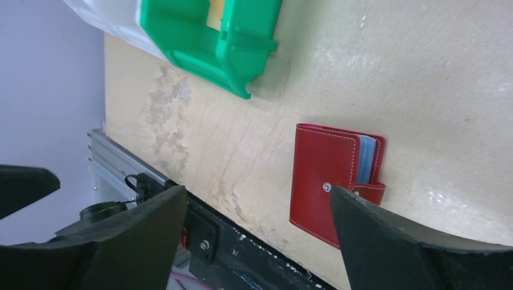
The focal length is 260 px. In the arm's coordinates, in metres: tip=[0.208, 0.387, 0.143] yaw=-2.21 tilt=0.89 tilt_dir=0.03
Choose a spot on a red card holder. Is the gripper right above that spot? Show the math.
Red card holder: pixel (326, 150)
Where the gripper would land: (329, 164)
Error right in the picture ≈ -0.003 m
Error up in the picture ≈ 0.011 m
Picture right, in the arm's axes = (cos(yaw), sin(yaw)) = (cos(-2.21), sin(-2.21)) = (-0.597, -0.803)
Picture up, in the arm's axes = (-sin(yaw), cos(yaw)) = (0.803, -0.597)
Move = error right * picture right + error up * picture up = -0.003 * (-0.597, -0.803) + 0.011 * (0.803, -0.597) = (0.011, -0.004) m
Goal = tip + move = (0.208, 0.387) + (0.011, -0.004) = (0.219, 0.383) m
Distance to move = sqrt(0.011^2 + (-0.004)^2) = 0.012 m
Lined up (within 0.02 m)? 0.012 < 0.02, so yes
